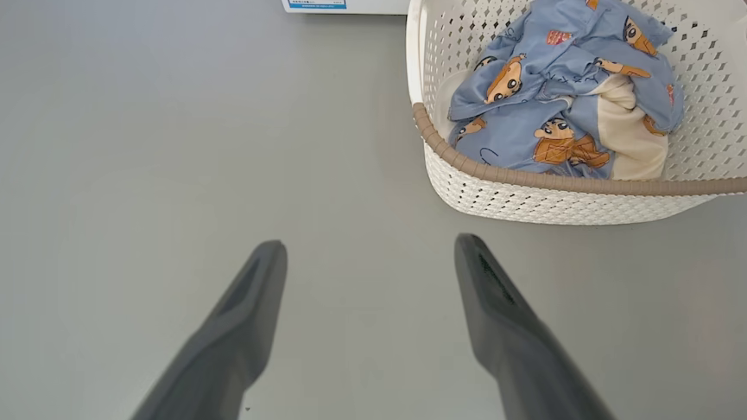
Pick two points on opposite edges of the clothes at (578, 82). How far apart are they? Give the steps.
Real span ≈ 17.8 cm
Edges: (474, 70), (683, 95)
Span in the image = √((683 − 474)² + (95 − 70)²) = 210 px
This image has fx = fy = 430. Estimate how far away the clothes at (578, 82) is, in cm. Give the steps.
Depth = focal length × real span ÷ span in the image = 430 × 17.8 ÷ 210 = 36.4 cm
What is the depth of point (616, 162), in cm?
35.9
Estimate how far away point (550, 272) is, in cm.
37.0
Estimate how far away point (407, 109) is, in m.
0.434
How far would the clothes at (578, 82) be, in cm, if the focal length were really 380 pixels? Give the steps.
Depth = focal length × real span ÷ span in the image = 380 × 17.8 ÷ 210 = 32.2 cm
